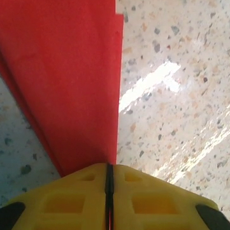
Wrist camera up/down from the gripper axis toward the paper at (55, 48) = up
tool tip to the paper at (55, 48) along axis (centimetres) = 0.6
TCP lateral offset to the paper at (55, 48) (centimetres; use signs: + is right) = -1.7
